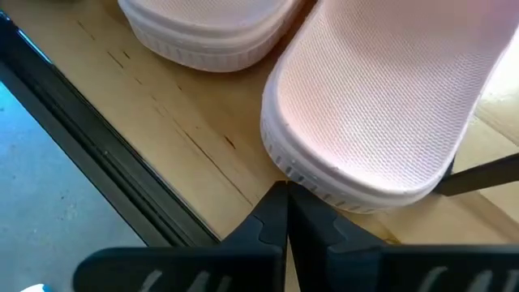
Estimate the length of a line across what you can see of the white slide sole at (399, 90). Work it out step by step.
Real span ≈ 7.3 cm
Endpoints: (294, 39), (467, 123)
Span in the image = √((467 - 294)² + (123 - 39)²) = 192 px
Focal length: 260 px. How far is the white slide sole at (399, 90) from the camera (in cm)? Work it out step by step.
Distance = focal length · real span / span in the image = 260 · 7.3 / 192 = 9.9 cm
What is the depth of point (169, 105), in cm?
12.8
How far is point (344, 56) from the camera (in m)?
0.104
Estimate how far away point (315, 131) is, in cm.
9.2
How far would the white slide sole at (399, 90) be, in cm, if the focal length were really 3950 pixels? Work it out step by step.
Distance = focal length · real span / span in the image = 3950 · 7.3 / 192 = 150.2 cm
